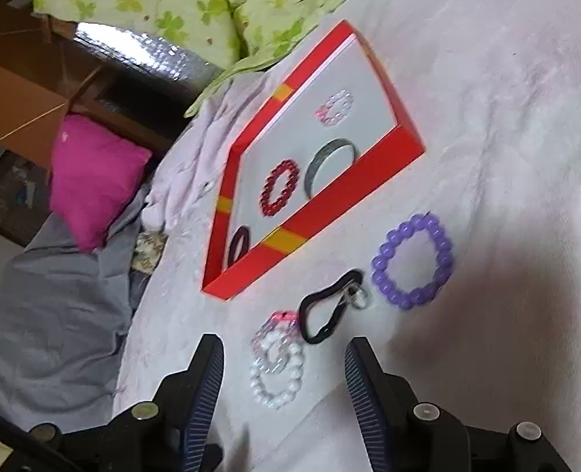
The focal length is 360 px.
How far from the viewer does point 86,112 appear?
95.1 centimetres

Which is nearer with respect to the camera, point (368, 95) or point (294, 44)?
point (368, 95)

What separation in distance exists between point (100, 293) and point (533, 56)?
40.21 inches

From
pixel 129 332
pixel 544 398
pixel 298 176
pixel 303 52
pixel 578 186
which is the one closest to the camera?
pixel 544 398

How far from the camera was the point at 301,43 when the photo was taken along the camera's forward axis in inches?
25.11

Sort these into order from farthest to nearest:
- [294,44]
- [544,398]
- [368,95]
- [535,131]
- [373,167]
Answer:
[294,44] → [368,95] → [373,167] → [535,131] → [544,398]

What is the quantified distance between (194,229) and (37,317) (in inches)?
24.75

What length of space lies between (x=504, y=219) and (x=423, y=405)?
12.4 cm

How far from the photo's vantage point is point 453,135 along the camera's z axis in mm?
213

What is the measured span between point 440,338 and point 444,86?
0.623ft

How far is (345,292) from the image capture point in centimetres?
23.2

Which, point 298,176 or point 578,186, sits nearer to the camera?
point 578,186

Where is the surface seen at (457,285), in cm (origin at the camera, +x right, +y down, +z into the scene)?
(8.6, 2.5, 16.7)

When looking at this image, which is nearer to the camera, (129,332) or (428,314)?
(428,314)

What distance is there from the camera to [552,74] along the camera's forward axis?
16.0cm

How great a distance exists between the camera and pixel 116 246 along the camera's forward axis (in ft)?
2.88

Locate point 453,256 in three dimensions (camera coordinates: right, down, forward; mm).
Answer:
(88, 10, 176)

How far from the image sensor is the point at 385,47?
0.34 metres

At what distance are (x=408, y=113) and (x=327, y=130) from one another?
10.3cm

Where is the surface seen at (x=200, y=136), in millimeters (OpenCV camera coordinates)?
(-186, -209, 707)

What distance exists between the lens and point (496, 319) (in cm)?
14.2

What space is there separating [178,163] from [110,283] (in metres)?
0.37

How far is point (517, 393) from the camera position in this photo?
118 mm
